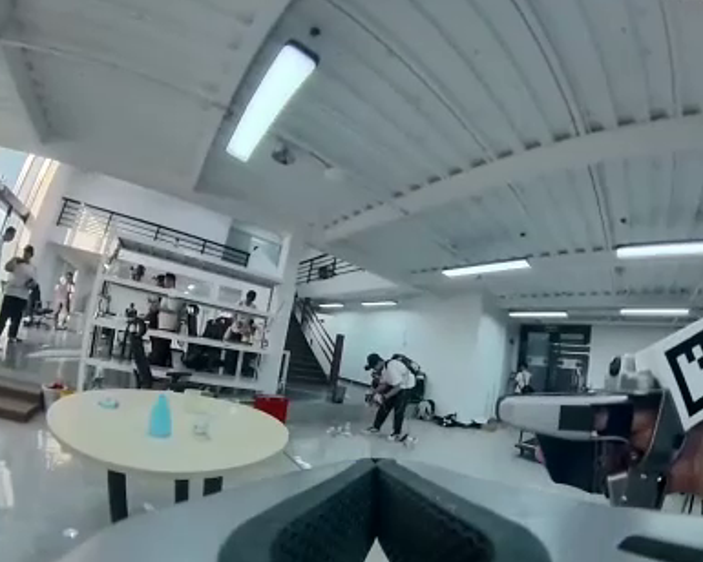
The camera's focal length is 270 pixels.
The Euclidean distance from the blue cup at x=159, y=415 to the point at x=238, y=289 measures 8.10 metres.
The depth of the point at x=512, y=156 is 2.01 metres.
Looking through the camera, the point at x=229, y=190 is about 3.45 metres away.
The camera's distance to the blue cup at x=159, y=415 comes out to 0.77 metres.
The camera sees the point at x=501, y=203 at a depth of 2.68 metres.
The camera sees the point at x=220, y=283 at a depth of 8.16 metres.
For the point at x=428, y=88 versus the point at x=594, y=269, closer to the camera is the point at x=428, y=88.
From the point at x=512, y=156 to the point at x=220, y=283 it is 8.19 metres.
